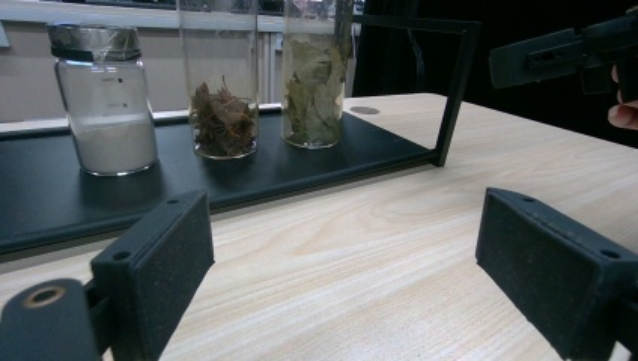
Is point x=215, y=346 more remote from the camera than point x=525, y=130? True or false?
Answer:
False.
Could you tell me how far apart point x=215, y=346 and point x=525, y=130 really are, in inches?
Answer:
20.9 in.
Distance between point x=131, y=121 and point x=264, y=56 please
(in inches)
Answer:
57.4 in.
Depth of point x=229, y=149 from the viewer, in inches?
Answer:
11.7 in.
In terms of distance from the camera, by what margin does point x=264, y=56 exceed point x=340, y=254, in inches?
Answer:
54.4 in.
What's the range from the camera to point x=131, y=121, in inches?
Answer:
9.7 in.
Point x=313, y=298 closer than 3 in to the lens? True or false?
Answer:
False.
